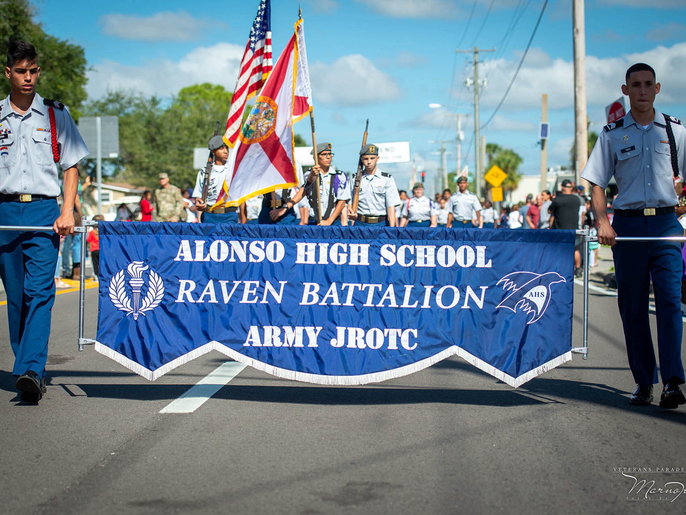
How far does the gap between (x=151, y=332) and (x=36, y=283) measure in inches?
33.6

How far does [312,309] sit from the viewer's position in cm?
500

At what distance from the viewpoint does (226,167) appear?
23.3 ft

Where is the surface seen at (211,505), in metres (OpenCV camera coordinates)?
(-0.56, 1.05, 3.16)

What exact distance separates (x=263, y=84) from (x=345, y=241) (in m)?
2.40

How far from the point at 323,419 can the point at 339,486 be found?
1212 mm

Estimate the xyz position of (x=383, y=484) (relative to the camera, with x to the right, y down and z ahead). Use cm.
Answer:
(19, 105, 343)

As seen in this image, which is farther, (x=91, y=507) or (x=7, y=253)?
(x=7, y=253)

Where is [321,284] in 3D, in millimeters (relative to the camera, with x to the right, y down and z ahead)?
(-145, 183, 5007)

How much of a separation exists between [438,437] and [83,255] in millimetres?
2571

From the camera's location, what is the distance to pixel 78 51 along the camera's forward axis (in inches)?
1423

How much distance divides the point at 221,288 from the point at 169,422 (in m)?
0.99

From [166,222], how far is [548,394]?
2929 millimetres

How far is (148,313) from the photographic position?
199 inches

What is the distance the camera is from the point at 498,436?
421 centimetres

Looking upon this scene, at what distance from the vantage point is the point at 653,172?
16.4 feet

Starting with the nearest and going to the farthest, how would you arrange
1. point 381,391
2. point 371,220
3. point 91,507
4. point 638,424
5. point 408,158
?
point 91,507
point 638,424
point 381,391
point 371,220
point 408,158

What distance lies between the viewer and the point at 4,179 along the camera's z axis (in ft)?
16.6

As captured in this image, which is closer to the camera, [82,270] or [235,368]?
[82,270]

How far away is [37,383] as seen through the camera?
481 centimetres

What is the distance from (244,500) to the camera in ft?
10.5

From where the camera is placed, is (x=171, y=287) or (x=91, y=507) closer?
(x=91, y=507)

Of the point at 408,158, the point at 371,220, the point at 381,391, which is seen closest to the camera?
the point at 381,391
